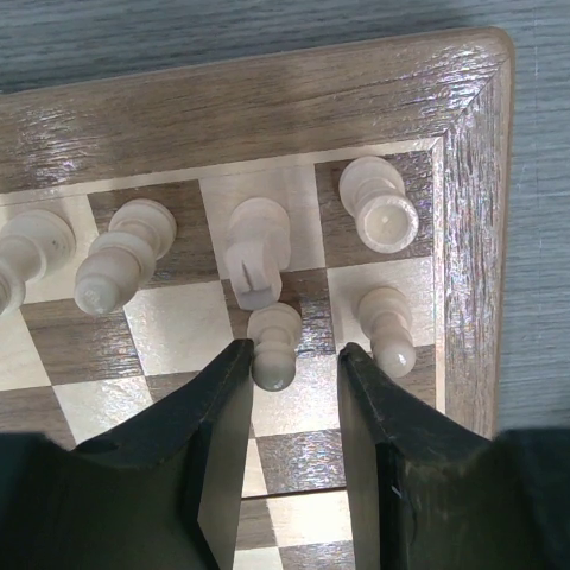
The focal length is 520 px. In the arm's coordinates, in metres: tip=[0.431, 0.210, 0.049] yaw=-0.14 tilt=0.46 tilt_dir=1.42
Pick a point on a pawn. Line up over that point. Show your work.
Pawn: pixel (384, 308)
Where the gripper would land: (292, 353)
Error right in the picture ≈ 0.026 m
Error up in the picture ≈ 0.014 m
Picture right, in the arm's axes = (cos(yaw), sin(yaw)) = (cos(-0.14), sin(-0.14)) = (0.990, -0.140)
Picture up, in the arm's axes = (-sin(yaw), cos(yaw)) = (0.140, 0.990)
Move = error right * picture right + error up * picture up = 0.026 * (0.990, -0.140) + 0.014 * (0.140, 0.990) = (0.028, 0.010) m
New position = tip + move = (0.431, 0.210) + (0.028, 0.010) = (0.459, 0.220) m
Distance to move = sqrt(0.028^2 + 0.010^2) = 0.030 m
Lined up before the move (within 0.02 m)? 0.030 >= 0.02, so no
